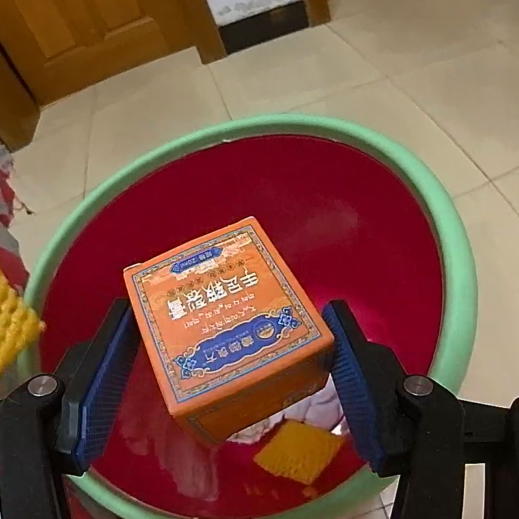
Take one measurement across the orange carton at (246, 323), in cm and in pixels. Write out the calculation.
Actual size ≈ 4.3 cm
Endpoints: (150, 365), (308, 297)
Size in the image = √((308 − 150)² + (365 − 297)²) = 172 px
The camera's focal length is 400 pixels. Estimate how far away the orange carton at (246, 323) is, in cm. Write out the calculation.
Depth = focal length × actual size / size in the image = 400 × 4.3 / 172 = 10.0 cm
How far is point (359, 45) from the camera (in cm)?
128.2
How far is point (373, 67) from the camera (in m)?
1.174
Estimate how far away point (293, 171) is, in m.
0.268
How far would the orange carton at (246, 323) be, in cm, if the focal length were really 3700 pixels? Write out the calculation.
Depth = focal length × actual size / size in the image = 3700 × 4.3 / 172 = 92.5 cm
